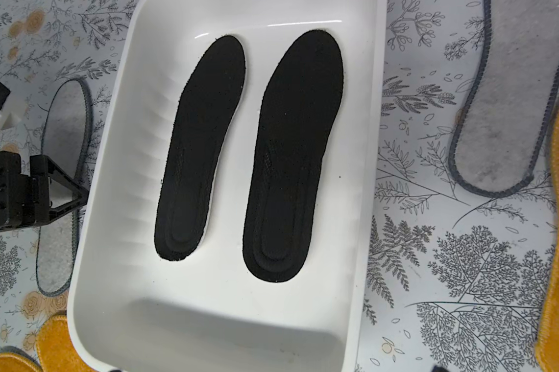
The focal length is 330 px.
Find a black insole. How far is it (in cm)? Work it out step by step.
Location: (305, 84)
Endpoints: (262, 279), (317, 30)
Size in the image = sqrt((317 - 262)^2 + (279 - 30)^2) = 255 px
Actual size: about 23.5 cm
Depth = focal length * actual size / size in the image = 330 * 23.5 / 255 = 30.4 cm
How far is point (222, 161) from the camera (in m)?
0.343
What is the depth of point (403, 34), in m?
0.318
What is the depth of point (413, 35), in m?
0.314
